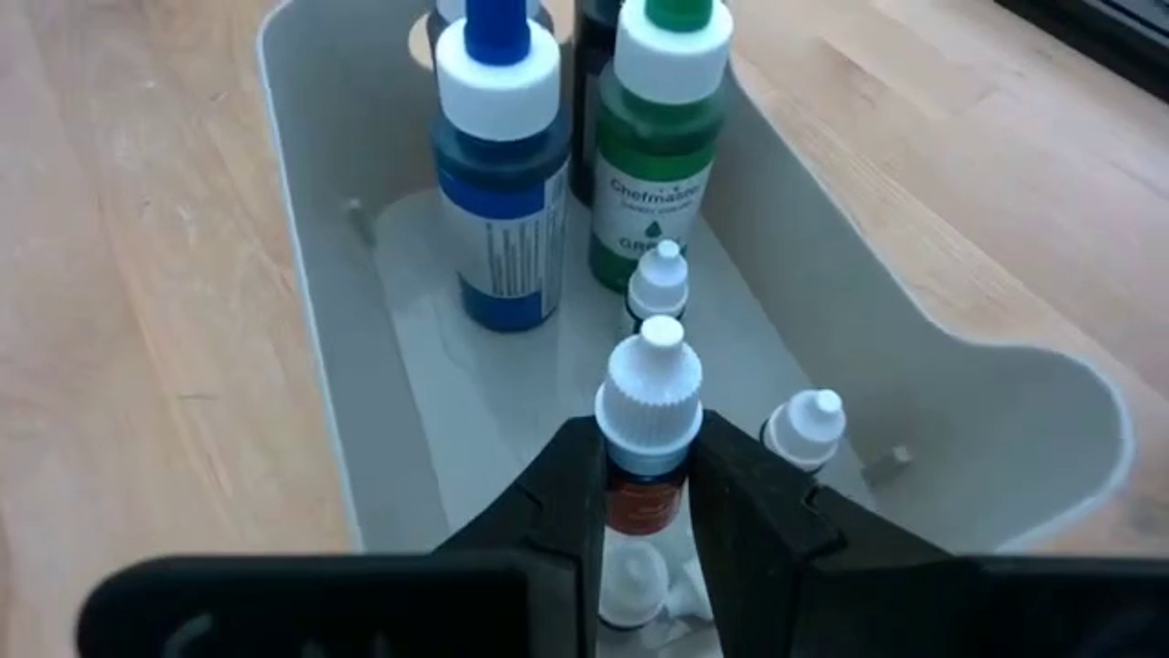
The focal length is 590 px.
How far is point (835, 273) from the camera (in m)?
0.173
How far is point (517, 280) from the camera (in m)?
0.179
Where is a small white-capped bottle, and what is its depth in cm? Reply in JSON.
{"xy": [654, 293], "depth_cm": 16.7}
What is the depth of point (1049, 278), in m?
0.231
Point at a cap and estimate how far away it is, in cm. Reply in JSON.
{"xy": [647, 404], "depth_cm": 8.9}
